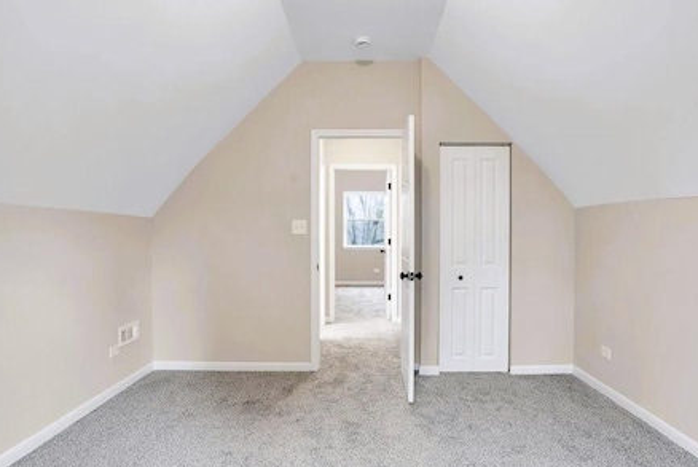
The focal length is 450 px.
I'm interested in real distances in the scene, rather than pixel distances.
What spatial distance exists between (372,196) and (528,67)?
725 cm

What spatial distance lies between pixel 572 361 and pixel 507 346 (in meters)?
0.55

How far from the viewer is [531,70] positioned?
2709 mm

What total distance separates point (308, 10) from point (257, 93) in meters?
0.95

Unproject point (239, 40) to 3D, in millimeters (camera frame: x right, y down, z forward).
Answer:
(-689, -1224, 2898)

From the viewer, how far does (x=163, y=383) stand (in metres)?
3.59

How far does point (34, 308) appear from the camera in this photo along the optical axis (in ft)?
8.39

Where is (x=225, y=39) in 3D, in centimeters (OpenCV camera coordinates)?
(-75, -118, 278)

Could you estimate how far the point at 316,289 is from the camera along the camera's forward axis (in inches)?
154

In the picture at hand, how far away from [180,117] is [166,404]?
1993 millimetres

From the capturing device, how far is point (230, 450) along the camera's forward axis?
2497 mm

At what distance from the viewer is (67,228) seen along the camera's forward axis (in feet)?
9.35

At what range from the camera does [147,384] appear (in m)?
3.56

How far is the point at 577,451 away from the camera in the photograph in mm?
2418

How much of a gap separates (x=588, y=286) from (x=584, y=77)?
71.3 inches

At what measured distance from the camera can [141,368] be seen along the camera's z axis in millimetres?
3735

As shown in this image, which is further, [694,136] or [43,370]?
[43,370]

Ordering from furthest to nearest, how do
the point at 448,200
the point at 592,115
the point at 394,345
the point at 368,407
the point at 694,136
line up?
the point at 394,345 → the point at 448,200 → the point at 368,407 → the point at 592,115 → the point at 694,136

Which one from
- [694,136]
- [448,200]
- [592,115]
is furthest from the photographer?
[448,200]

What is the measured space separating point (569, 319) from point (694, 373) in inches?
53.2

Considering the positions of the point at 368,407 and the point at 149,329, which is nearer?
the point at 368,407

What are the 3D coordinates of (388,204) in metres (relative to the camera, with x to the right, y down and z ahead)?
(0.56, -0.40, 6.37)

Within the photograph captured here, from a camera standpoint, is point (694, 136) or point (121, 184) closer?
point (694, 136)
